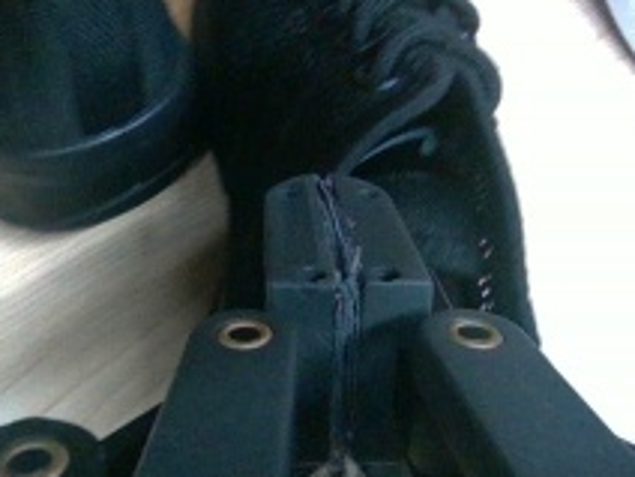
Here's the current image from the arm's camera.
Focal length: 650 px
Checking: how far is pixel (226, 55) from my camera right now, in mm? Pixel (226, 55) sits about 194 millimeters away.
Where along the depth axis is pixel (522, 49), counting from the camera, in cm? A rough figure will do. Roughly 30 centimeters.
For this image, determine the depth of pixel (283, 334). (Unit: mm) About 73 millimeters from the camera.
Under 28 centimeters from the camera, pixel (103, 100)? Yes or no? Yes.
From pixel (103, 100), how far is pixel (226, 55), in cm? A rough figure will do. The distance is about 5 centimeters.
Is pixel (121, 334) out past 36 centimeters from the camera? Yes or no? No.
